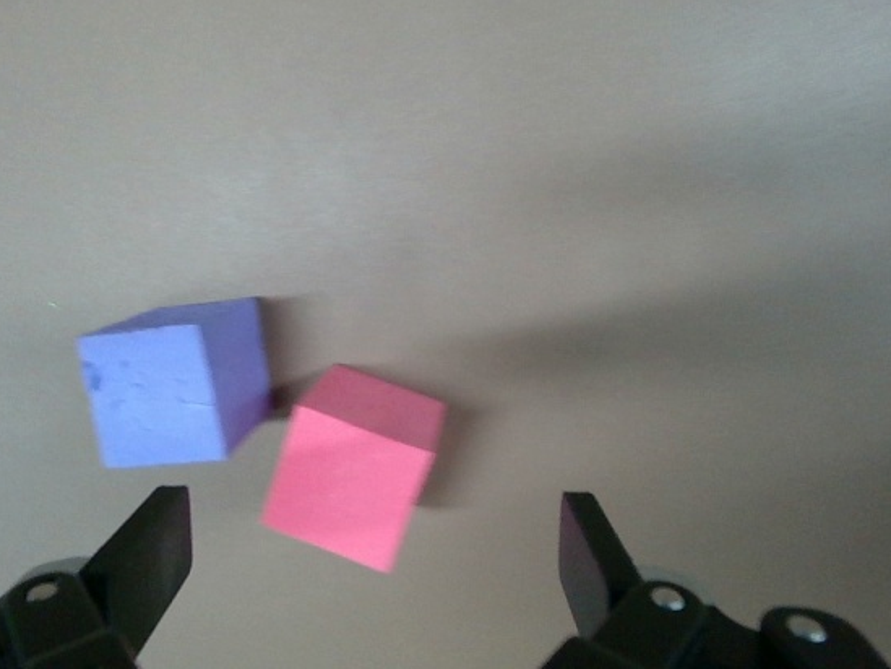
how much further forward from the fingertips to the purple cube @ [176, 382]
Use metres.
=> approx. 0.104 m
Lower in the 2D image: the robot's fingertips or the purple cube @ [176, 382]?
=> the robot's fingertips
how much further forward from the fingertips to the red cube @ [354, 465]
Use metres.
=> approx. 0.096 m
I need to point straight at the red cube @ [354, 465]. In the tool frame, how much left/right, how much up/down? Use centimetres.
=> left: 1.5 cm and down: 2.1 cm
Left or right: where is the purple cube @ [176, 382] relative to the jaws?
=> left
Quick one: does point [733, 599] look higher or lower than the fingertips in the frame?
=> lower
